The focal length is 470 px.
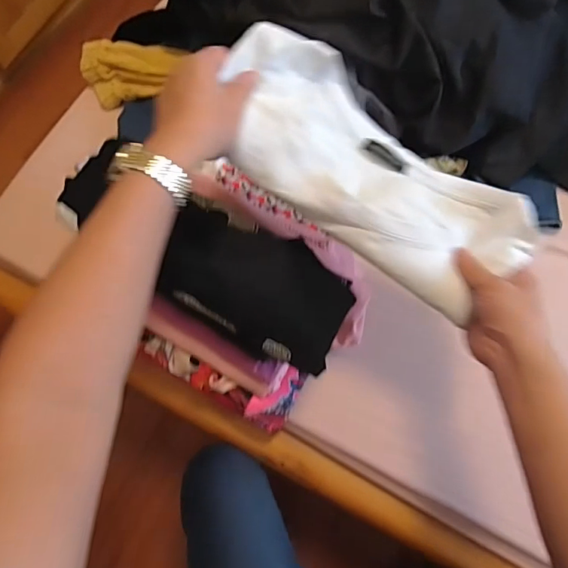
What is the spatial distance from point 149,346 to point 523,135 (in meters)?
0.634

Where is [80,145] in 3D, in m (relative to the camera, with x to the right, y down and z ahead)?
(-0.359, -0.244, 0.830)

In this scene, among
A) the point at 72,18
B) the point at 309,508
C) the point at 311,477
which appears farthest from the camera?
the point at 72,18

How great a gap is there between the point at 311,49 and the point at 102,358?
36.1cm

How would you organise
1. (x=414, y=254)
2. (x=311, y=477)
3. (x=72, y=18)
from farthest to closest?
(x=72, y=18), (x=311, y=477), (x=414, y=254)

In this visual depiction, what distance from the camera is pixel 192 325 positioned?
61.6 centimetres

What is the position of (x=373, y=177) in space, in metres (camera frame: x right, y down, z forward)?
(0.094, -0.113, 0.498)

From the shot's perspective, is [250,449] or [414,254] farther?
[250,449]

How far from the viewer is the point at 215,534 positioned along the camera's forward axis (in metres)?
0.617

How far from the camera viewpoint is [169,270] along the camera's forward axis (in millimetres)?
593

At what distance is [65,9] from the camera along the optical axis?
57.24 inches

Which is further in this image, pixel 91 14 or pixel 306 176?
pixel 91 14

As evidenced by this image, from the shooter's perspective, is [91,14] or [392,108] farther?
[91,14]

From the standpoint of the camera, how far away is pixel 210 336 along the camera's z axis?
0.612m

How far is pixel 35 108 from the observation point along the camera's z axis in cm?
143.7

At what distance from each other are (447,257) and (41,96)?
4.682ft

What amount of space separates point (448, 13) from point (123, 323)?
56.5cm

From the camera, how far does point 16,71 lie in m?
1.393

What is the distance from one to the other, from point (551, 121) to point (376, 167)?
399 millimetres

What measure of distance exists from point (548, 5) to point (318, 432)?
25.41 inches

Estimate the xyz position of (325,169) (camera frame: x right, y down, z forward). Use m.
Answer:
(0.043, -0.118, 0.485)

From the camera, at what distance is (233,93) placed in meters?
0.460

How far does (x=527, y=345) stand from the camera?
0.420m
